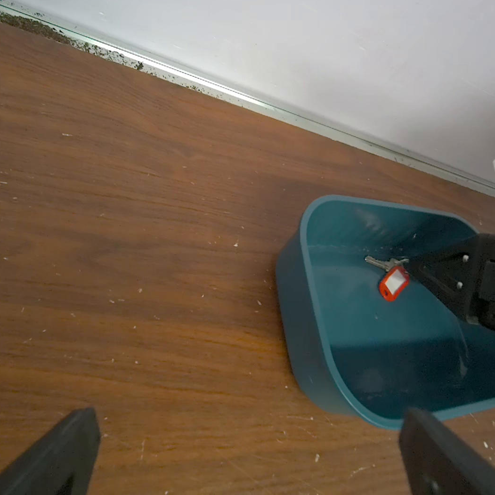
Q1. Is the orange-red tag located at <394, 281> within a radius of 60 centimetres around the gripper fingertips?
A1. Yes.

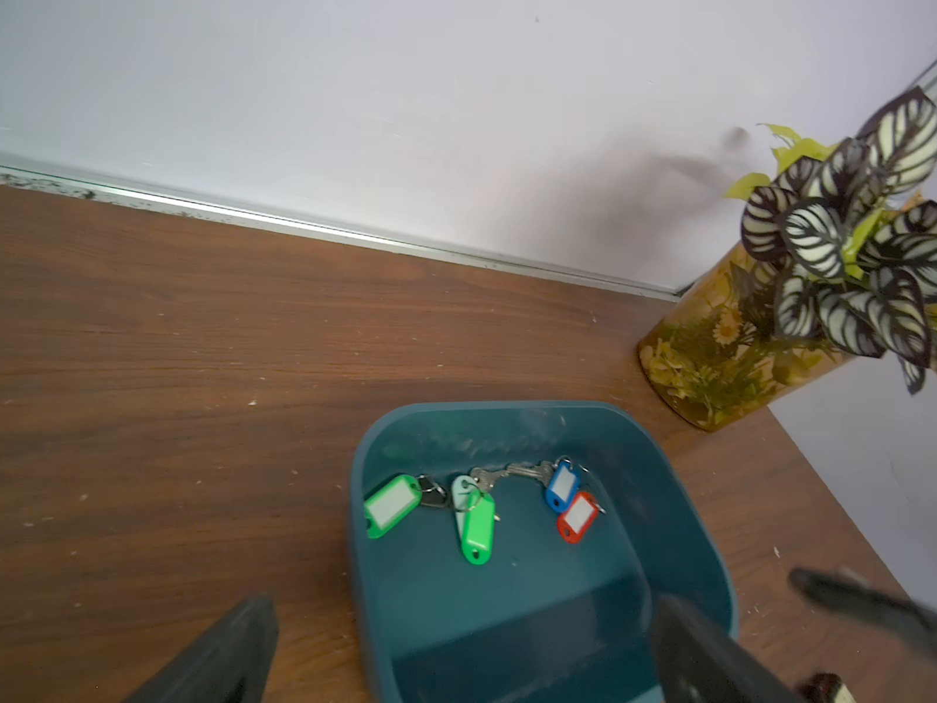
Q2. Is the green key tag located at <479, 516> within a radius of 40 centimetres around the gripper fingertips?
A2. Yes.

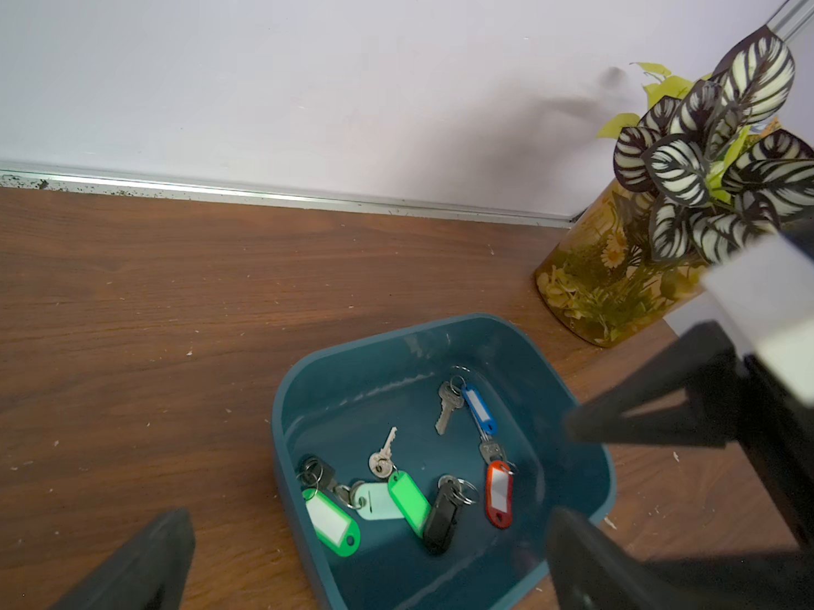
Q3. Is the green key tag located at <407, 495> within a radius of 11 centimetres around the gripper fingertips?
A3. No.

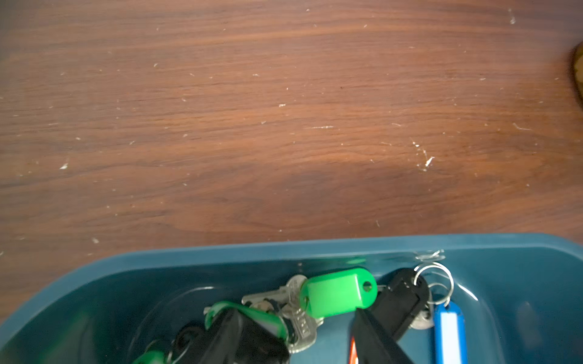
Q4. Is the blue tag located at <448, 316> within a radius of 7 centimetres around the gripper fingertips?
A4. No.

